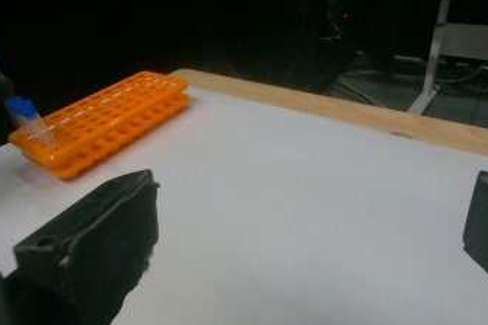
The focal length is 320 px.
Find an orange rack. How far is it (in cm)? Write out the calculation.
Location: (104, 121)
Opposite edges: (33, 160), (187, 86)
Size in the image = √((187 - 33)² + (160 - 86)²) = 171 px
Real size ≈ 23.9 cm
Depth = focal length × real size / size in the image = 320 × 23.9 / 171 = 44.7 cm
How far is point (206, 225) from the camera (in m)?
0.340
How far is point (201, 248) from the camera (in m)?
0.317
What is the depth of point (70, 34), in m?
1.052
